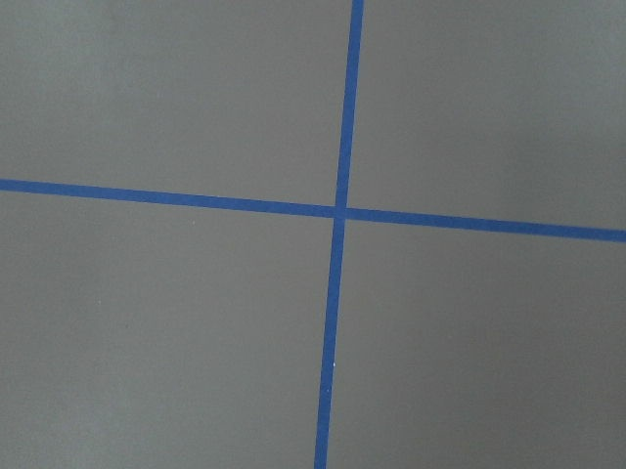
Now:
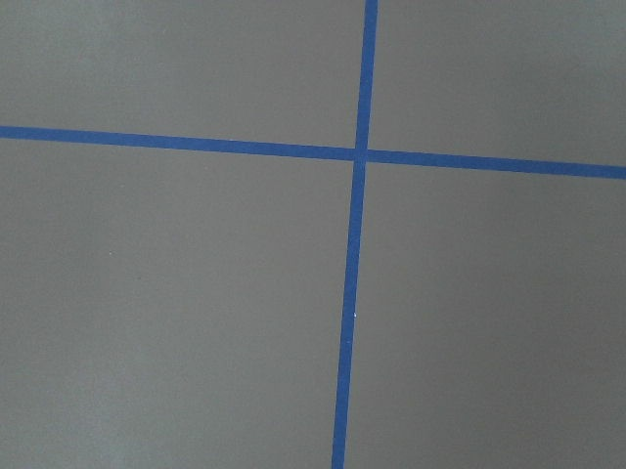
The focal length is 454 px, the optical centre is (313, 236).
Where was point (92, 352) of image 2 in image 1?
[79, 398]
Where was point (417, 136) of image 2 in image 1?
[393, 195]
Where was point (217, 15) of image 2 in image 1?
[208, 80]
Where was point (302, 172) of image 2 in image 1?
[285, 228]
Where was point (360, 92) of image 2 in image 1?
[340, 154]
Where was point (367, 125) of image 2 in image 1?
[346, 185]
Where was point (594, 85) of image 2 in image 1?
[558, 151]
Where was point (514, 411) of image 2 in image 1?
[485, 460]
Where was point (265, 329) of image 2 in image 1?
[247, 378]
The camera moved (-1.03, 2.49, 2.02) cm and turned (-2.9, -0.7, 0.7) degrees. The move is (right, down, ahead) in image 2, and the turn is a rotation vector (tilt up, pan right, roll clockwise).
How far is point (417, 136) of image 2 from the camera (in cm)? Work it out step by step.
Match in image 1: (393, 195)
Lens distortion: small
With the camera's turn undone = (393, 195) rotated by (2.9, 0.7, -0.7) degrees = (399, 171)
Shift in y = 171 - 136 = 35 px
Pixels from centre = 171 - 236 = -65 px
Depth = (focal length * move down - pixels from centre * move ahead) / shift = (454 * 2.49 - (-65) * 2.02) / 35 = (1130.46 - (-131.3)) / 35 = 1261.76 / 35 = 36.1 cm
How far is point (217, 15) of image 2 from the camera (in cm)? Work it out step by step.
Match in image 1: (208, 80)
Lens distortion: small
With the camera's turn undone = (208, 80) rotated by (2.9, 0.7, -0.7) degrees = (210, 56)
Shift in y = 56 - 15 = 41 px
Pixels from centre = 56 - 236 = -180 px
Depth = (focal length * move down - pixels from centre * move ahead) / shift = (454 * 2.49 - (-180) * 2.02) / 41 = (1130.46 - (-363.6)) / 41 = 1494.06 / 41 = 36.4 cm
